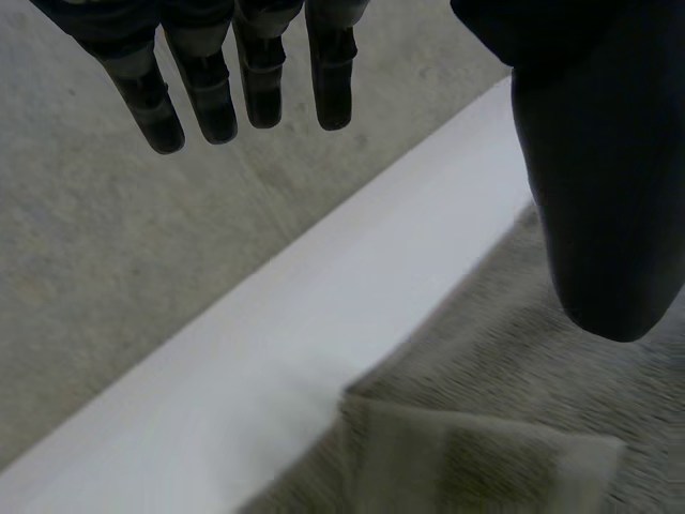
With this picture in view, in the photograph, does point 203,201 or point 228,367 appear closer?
point 228,367

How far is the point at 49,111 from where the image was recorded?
48.9 centimetres

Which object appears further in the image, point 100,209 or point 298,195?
point 298,195

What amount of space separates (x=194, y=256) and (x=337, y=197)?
255 mm

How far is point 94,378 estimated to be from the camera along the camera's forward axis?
0.53 metres

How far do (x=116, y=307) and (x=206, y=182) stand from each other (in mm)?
205

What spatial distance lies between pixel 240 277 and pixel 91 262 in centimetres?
19.3

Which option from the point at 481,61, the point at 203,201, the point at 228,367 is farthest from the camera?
the point at 481,61

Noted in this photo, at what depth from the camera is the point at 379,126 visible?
2.472ft

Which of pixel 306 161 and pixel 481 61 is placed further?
pixel 481 61

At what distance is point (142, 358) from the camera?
0.55 m

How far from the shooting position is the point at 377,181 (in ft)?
2.37

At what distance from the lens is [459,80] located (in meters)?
0.86

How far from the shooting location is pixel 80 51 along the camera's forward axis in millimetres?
502

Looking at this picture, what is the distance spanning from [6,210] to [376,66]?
590 mm

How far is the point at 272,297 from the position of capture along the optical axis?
21.04 inches

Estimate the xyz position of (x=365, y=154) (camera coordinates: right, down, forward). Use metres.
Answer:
(0.039, -0.186, 0.739)

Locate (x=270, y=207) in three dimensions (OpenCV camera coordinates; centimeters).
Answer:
(-11.3, -8.2, 64.6)

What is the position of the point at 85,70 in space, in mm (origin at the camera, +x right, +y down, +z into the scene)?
(-314, -231, 505)

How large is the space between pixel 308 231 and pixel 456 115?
1.381 feet

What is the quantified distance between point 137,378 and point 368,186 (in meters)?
0.45

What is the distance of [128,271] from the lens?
0.54m

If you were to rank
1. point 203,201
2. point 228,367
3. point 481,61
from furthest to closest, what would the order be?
1. point 481,61
2. point 203,201
3. point 228,367
